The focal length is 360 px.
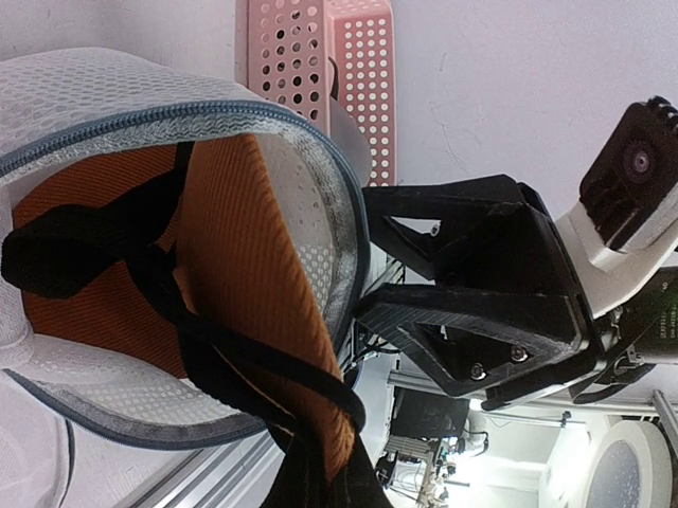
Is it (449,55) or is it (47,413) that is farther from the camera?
(449,55)

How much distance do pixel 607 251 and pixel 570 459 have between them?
492.4cm

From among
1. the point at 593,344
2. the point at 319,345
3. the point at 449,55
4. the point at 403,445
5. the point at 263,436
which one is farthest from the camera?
the point at 403,445

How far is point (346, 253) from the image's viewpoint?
13.8 cm

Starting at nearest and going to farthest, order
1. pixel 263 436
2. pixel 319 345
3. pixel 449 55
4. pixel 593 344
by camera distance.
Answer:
pixel 319 345 < pixel 593 344 < pixel 263 436 < pixel 449 55

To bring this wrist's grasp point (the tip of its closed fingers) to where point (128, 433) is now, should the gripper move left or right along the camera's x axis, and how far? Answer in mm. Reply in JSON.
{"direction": "left", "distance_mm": 86}

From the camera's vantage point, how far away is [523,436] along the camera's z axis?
3.447 m

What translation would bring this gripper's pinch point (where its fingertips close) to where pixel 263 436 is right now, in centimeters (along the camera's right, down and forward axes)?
(-7.2, 15.1, 25.7)

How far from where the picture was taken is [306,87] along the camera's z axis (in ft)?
0.873

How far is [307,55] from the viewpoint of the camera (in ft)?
0.849

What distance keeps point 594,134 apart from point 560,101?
3.89 inches

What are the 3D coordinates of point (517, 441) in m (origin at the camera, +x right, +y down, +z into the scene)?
(2.234, 2.311, 3.493)

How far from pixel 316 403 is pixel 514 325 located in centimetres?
7.0

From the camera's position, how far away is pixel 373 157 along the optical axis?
1.501 ft

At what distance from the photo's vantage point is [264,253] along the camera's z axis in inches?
3.38

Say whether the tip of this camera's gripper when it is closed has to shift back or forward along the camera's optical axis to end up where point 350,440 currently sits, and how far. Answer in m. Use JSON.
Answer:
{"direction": "back", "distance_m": 0.020}

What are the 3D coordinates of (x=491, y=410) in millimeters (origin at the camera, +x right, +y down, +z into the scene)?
(77, 77, 150)

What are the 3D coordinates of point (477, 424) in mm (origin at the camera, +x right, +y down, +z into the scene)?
(868, 1045, 1845)

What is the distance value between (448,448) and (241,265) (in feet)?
10.494

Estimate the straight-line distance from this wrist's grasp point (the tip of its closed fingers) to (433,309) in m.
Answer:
0.049

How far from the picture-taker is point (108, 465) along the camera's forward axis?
18.5 centimetres

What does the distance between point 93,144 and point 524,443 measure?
4.812 metres

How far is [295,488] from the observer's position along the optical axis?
60 mm

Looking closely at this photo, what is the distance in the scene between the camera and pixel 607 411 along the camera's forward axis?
64.3 cm

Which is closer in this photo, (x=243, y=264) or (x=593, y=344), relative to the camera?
(x=243, y=264)

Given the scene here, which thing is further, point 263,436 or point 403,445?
point 403,445

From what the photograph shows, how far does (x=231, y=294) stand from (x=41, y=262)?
0.279ft
